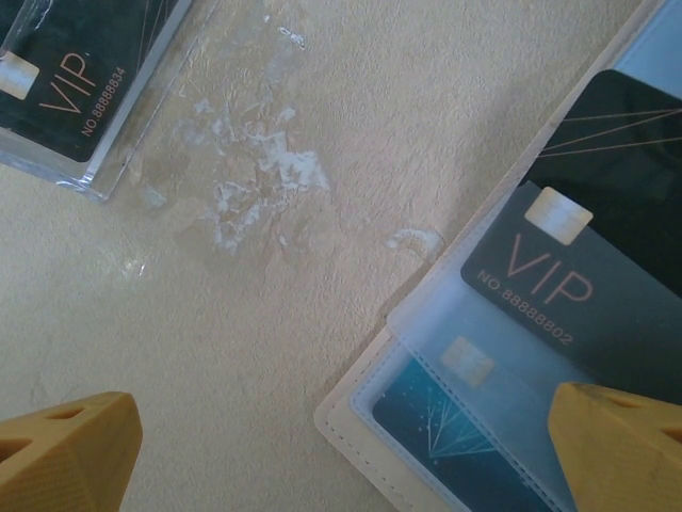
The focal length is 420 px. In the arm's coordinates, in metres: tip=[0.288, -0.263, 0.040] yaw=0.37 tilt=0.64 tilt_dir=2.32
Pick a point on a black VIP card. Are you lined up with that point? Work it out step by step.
Black VIP card: pixel (75, 75)
Spot straight below the gripper: (361, 387)
Offset right in the image ≈ -0.085 m
Offset up in the image ≈ 0.092 m
Image right, in the arm's axes = (cos(yaw), sin(yaw)) = (cos(0.37), sin(0.37)) = (0.932, 0.362)
Image up, in the arm's axes = (-sin(yaw), cos(yaw)) = (-0.362, 0.932)
Move = offset right · image right + offset up · image up = -0.085 · (0.932, 0.362) + 0.092 · (-0.362, 0.932) = (-0.113, 0.055) m
Goal = tip + move = (0.288, -0.263) + (-0.113, 0.055) = (0.175, -0.208) m
Length of the move = √((-0.113)² + 0.055²) = 0.126 m
Lined up (within 0.02 m)? 0.126 ≥ 0.02, so no
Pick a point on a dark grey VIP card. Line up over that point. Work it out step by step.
Dark grey VIP card: pixel (554, 272)
Spot straight below the gripper: (361, 387)
Offset right in the image ≈ 0.049 m
Offset up in the image ≈ 0.030 m
Image right, in the arm's axes = (cos(yaw), sin(yaw)) = (cos(0.37), sin(0.37)) = (0.932, 0.362)
Image up, in the arm's axes = (-sin(yaw), cos(yaw)) = (-0.362, 0.932)
Move = offset right · image right + offset up · image up = 0.049 · (0.932, 0.362) + 0.030 · (-0.362, 0.932) = (0.035, 0.046) m
Goal = tip + move = (0.288, -0.263) + (0.035, 0.046) = (0.323, -0.217) m
Length of the move = √(0.035² + 0.046²) = 0.058 m
Already lined up (within 0.02 m)? 0.058 ≥ 0.02, so no
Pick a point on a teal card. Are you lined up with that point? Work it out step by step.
Teal card: pixel (458, 428)
Spot straight below the gripper: (361, 387)
Offset right in the image ≈ 0.026 m
Offset up in the image ≈ -0.009 m
Image right, in the arm's axes = (cos(yaw), sin(yaw)) = (cos(0.37), sin(0.37)) = (0.932, 0.362)
Image up, in the arm's axes = (-sin(yaw), cos(yaw)) = (-0.362, 0.932)
Move = offset right · image right + offset up · image up = 0.026 · (0.932, 0.362) + (-0.009) · (-0.362, 0.932) = (0.027, 0.001) m
Goal = tip + move = (0.288, -0.263) + (0.027, 0.001) = (0.315, -0.262) m
Length of the move = √(0.027² + 0.001²) = 0.027 m
Lined up (within 0.02 m)? 0.027 ≥ 0.02, so no
